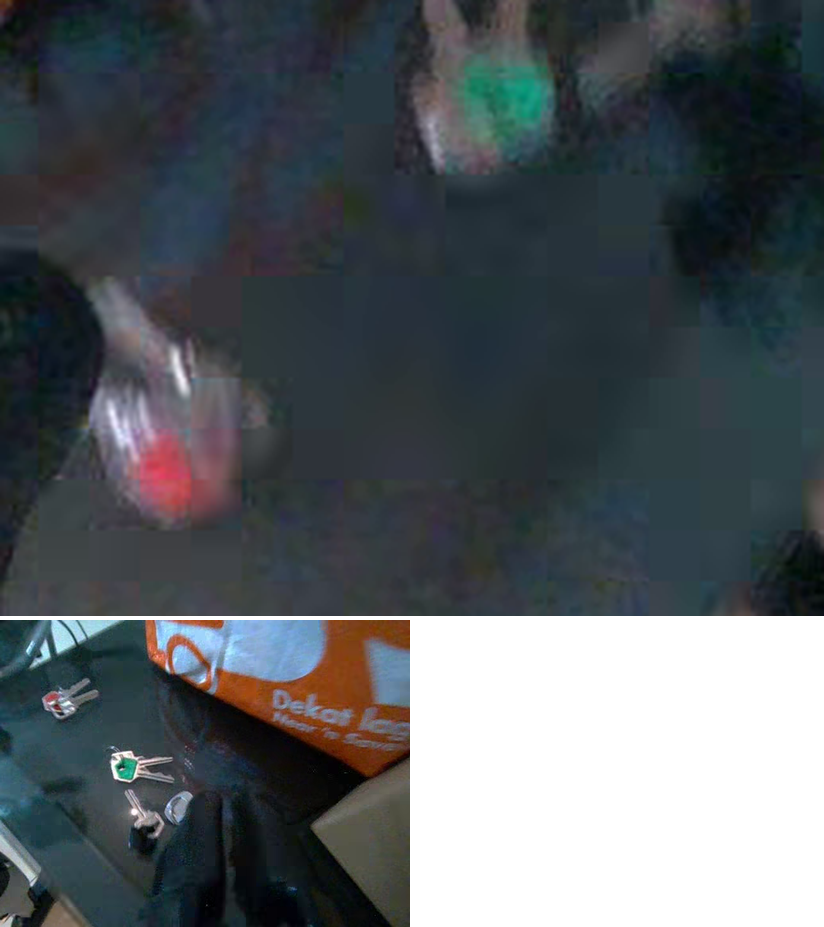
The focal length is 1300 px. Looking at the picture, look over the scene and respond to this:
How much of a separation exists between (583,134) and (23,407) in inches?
8.26

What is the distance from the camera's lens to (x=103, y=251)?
0.275 metres

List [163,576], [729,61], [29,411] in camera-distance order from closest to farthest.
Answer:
[29,411], [163,576], [729,61]

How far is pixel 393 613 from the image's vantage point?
0.257 m

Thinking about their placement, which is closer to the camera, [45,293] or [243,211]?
[45,293]

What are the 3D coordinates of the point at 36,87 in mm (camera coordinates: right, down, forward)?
(-85, -50, 286)

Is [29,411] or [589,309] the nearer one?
[29,411]

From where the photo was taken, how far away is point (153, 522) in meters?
0.260

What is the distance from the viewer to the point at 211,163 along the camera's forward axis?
0.281m

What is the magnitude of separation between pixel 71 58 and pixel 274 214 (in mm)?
61

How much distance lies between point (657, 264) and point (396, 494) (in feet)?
0.241

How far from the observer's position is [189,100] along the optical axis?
0.935 ft

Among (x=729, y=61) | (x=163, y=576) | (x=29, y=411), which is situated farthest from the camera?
(x=729, y=61)

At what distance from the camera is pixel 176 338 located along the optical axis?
0.269 meters

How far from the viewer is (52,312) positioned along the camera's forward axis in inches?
3.67

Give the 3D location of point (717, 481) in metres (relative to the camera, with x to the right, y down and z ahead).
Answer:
(0.061, 0.035, 0.267)

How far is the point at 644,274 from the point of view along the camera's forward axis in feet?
0.907

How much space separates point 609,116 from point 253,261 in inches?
3.31

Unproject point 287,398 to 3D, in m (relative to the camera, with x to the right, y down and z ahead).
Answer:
(-0.026, 0.019, 0.267)

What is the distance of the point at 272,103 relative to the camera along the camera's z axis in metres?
0.285

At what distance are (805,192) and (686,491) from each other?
0.232 ft

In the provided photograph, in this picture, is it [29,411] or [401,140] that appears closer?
[29,411]
